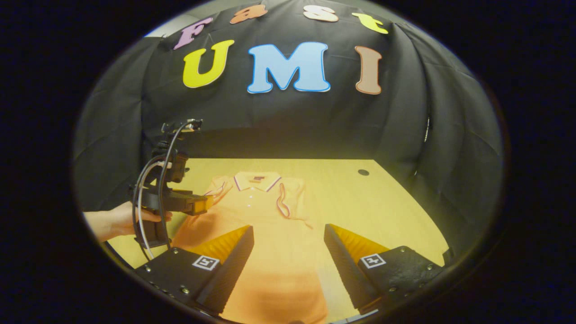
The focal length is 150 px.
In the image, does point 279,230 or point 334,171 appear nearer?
point 279,230

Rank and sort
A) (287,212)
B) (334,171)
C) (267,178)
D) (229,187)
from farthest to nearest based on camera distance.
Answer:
(334,171)
(267,178)
(229,187)
(287,212)

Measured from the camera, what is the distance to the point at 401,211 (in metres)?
0.344

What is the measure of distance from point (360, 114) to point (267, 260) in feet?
2.344

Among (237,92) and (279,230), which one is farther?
(237,92)

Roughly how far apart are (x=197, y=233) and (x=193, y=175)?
0.345m

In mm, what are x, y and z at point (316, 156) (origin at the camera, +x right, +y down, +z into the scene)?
(137, -51, 695)

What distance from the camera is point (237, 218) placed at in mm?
347

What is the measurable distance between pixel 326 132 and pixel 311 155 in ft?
0.469

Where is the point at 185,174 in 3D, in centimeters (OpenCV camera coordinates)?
(-47.1, 4.4, 53.4)

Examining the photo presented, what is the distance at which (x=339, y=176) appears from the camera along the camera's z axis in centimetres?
55.7

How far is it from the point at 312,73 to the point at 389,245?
727mm

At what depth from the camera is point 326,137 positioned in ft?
2.100

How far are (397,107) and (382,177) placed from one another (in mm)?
418

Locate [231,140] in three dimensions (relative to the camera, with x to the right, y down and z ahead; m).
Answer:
(-0.273, -0.137, 0.641)

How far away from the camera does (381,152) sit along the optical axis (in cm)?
65.4

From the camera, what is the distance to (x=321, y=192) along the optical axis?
0.463 meters

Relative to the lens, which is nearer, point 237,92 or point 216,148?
point 237,92

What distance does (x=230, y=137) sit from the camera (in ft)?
2.071

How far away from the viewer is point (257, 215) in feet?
1.189

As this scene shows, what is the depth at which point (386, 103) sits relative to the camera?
52.5cm

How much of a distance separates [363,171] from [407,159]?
1.017ft

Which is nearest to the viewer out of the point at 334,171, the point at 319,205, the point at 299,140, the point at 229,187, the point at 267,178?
the point at 319,205
